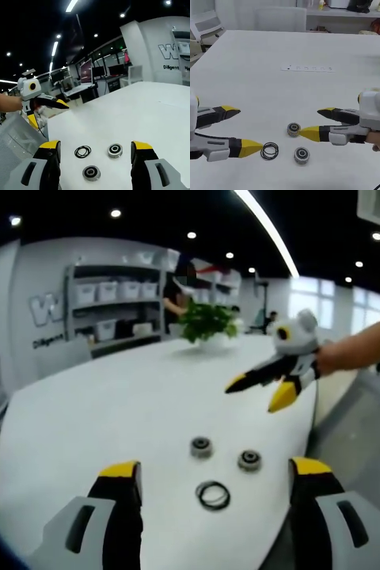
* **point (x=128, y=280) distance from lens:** 230.9cm
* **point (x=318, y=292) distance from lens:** 332.1cm
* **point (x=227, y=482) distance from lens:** 22.6cm
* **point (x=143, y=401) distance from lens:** 48.0cm
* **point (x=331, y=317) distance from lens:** 327.2cm
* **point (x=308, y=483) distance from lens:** 6.2cm
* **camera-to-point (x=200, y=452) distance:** 27.3cm
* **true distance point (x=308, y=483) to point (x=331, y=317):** 535.3cm
